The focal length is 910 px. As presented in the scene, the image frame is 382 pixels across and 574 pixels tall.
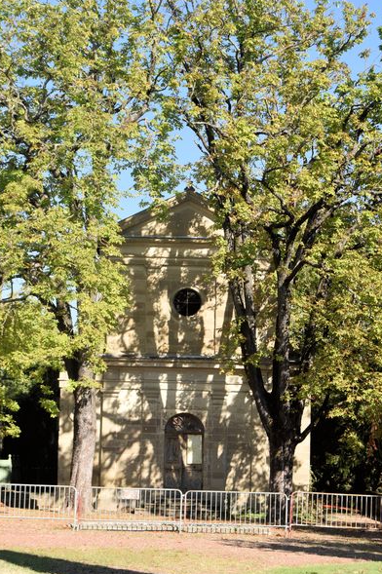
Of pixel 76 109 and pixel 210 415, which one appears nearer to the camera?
pixel 76 109

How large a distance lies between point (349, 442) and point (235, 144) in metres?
8.61

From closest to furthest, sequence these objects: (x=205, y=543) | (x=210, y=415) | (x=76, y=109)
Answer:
1. (x=205, y=543)
2. (x=76, y=109)
3. (x=210, y=415)

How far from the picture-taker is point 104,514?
973 inches

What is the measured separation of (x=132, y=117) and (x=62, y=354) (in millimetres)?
7959

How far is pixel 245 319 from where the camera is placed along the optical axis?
85.3ft

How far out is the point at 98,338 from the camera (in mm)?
23801

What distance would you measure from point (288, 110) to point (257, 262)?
23.5ft

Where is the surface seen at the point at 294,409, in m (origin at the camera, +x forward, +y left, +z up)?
(26.30, -3.03, -3.58)

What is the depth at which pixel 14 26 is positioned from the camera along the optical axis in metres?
25.2

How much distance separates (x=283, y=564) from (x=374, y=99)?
12.9m

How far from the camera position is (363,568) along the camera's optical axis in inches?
636

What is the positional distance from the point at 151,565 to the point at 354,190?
39.2 ft

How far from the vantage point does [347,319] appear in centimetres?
2331

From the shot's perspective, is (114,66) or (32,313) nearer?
(32,313)

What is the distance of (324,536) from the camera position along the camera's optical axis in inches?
895

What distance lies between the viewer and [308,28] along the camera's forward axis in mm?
25650

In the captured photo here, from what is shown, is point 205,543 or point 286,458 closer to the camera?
point 205,543

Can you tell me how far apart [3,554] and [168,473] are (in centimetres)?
1375

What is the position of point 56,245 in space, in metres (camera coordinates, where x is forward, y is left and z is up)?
(22.45, 3.34, 1.04)

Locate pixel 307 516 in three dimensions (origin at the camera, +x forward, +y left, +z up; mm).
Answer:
(24768, -3203, -6299)

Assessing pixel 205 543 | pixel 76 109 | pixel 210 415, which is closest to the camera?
pixel 205 543

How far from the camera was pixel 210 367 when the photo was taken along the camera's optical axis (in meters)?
30.3
